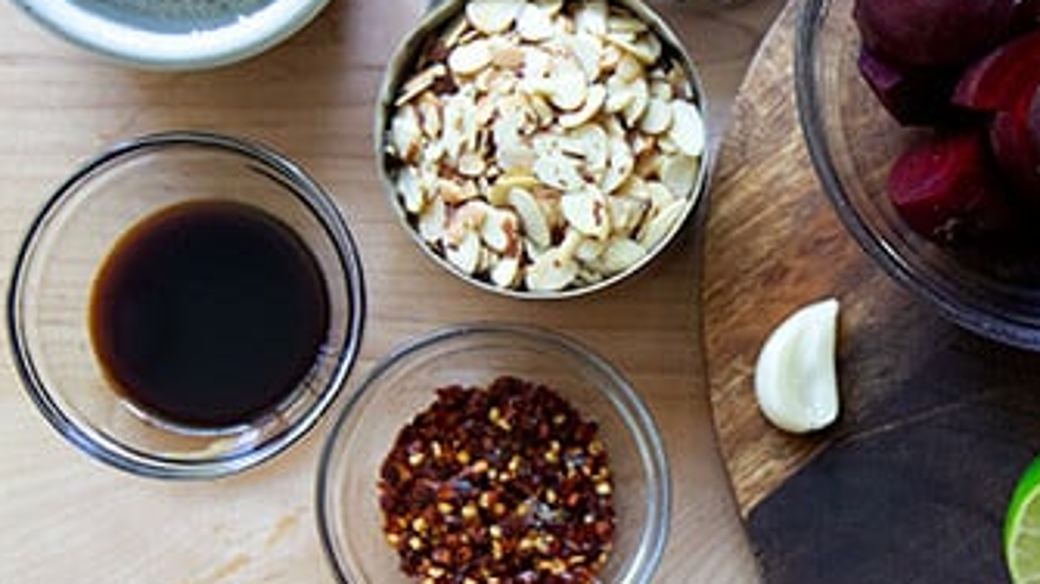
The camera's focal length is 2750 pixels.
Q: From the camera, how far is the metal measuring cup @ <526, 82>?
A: 26.3in
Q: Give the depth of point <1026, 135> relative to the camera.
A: 24.8in
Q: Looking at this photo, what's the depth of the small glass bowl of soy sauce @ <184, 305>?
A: 27.4in
